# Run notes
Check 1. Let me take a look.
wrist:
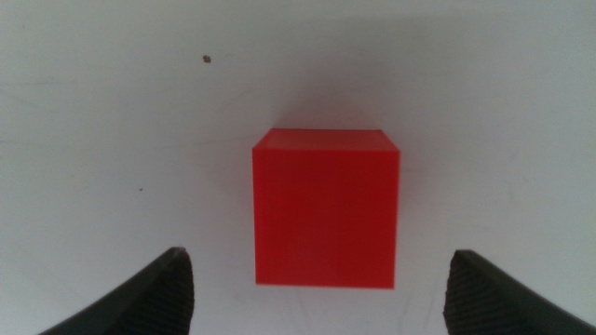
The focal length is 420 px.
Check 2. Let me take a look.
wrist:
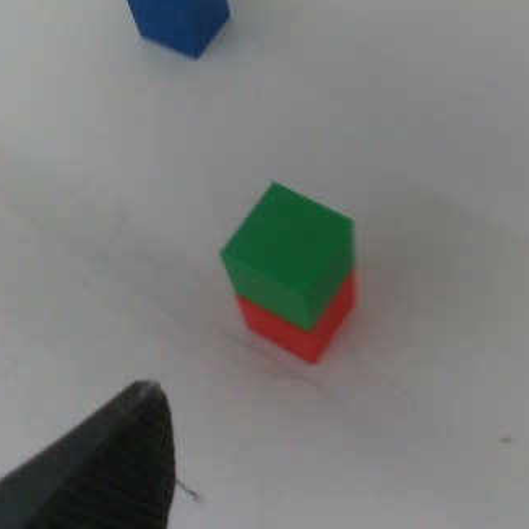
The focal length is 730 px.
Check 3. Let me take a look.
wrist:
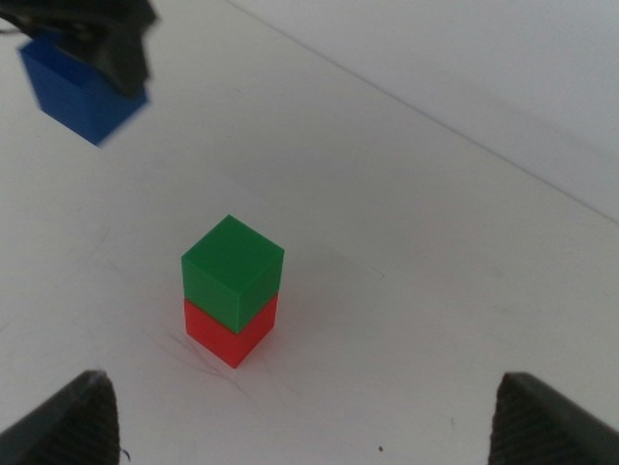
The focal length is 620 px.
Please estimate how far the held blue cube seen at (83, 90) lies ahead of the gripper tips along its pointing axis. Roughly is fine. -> approximately 9 inches
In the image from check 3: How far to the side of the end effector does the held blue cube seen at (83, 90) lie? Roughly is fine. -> left: 4 inches
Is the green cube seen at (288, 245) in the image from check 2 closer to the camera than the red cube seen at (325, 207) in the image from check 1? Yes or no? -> no
